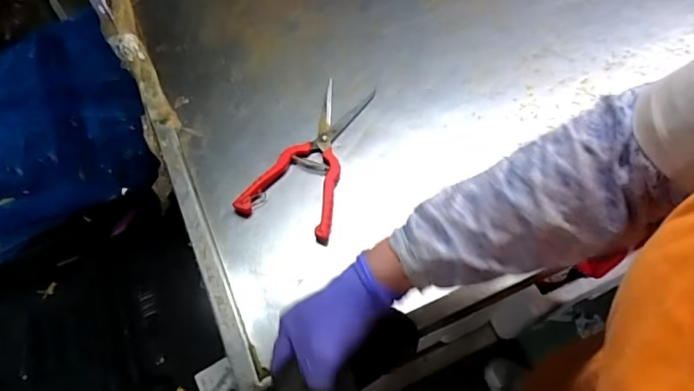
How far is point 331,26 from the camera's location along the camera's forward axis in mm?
694

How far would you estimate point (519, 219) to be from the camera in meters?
0.355

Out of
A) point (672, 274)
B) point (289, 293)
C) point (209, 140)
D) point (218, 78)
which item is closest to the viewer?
point (672, 274)

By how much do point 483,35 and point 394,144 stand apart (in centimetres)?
21.4

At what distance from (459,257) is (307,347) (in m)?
0.142

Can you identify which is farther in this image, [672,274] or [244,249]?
[244,249]

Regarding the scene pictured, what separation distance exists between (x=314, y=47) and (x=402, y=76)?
0.130 meters

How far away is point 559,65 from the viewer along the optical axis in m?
0.652

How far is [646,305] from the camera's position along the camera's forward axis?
25.8 centimetres

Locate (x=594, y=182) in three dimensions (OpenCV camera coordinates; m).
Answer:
(0.176, -0.009, 0.346)

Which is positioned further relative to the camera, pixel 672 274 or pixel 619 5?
pixel 619 5

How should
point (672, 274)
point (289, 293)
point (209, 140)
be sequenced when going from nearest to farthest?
point (672, 274)
point (289, 293)
point (209, 140)

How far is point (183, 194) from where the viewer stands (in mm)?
556

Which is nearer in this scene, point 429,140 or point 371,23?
point 429,140

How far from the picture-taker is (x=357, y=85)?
63.5cm

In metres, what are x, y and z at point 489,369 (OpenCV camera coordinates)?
(0.343, 0.419, 1.177)

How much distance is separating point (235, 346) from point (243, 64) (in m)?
0.381

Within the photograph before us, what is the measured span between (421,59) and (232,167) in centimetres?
29.1

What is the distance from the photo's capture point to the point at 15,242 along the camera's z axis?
0.848 meters

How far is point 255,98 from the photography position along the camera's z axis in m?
0.633

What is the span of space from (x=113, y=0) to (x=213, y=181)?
0.329 m

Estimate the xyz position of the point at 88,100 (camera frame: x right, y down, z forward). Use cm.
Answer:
(-52.8, -19.4, 99.8)

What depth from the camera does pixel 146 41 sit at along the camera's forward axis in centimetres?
68.9
